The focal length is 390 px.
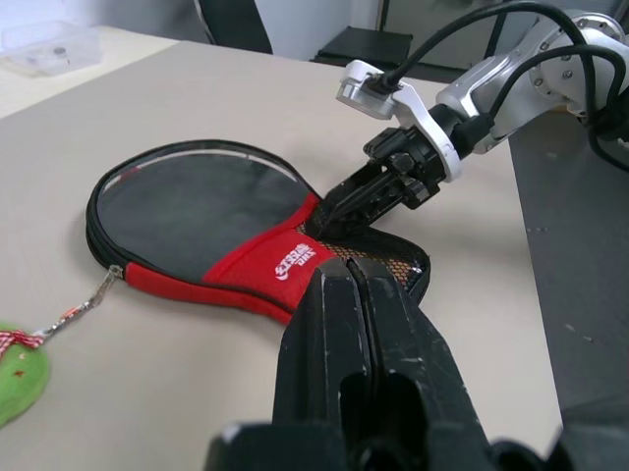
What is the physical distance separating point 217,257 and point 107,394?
107 millimetres

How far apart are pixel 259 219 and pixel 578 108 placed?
24.6 cm

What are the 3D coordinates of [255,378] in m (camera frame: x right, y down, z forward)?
(-0.033, 0.080, 0.220)

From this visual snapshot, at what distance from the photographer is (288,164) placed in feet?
1.20

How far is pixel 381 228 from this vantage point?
32.2 centimetres

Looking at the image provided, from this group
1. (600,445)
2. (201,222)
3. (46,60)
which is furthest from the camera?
(46,60)

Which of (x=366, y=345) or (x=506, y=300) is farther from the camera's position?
(x=506, y=300)

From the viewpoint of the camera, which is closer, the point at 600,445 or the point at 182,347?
the point at 600,445

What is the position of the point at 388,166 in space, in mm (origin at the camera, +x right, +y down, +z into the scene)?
(54, -51, 279)

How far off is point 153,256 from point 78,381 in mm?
91

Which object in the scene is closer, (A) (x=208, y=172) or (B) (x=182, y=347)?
(B) (x=182, y=347)

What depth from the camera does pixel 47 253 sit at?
0.28m

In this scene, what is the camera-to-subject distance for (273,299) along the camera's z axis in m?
0.25

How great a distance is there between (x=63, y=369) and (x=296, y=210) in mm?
190

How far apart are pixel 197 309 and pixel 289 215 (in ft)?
0.35

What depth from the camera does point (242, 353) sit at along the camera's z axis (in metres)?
0.23

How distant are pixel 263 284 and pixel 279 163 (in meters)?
0.15

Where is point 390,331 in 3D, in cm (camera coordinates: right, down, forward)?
(1.3, 1.6, 6.5)

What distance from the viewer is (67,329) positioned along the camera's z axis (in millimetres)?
236

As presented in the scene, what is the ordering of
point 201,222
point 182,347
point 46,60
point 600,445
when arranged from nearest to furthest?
point 600,445, point 182,347, point 201,222, point 46,60

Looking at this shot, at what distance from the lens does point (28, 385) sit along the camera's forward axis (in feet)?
0.68

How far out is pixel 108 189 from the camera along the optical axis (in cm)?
32.4

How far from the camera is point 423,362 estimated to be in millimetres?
61
